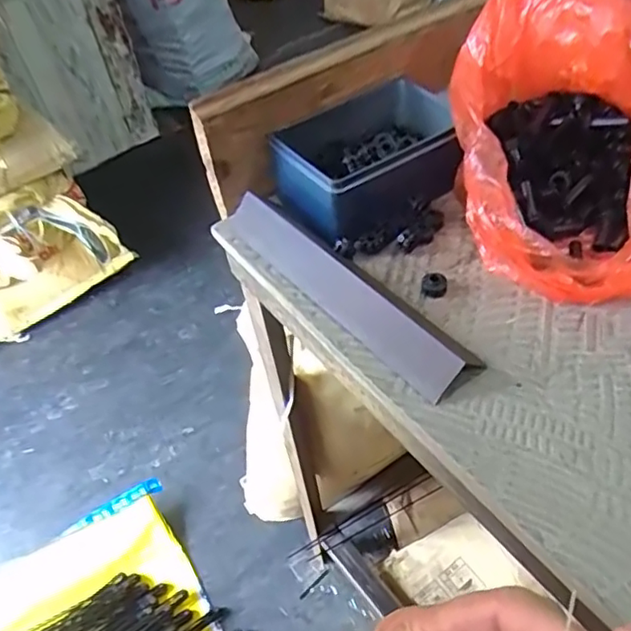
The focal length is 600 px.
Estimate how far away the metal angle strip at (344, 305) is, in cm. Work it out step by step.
Opposite edges: (233, 213), (454, 382)
Actual size ~ 20.4 cm
Size in the image = sqrt((454 - 233)**2 + (382 - 213)**2) = 278 px
Distance = focal length * actual size / size in the image = 600 * 20.4 / 278 = 44.0 cm
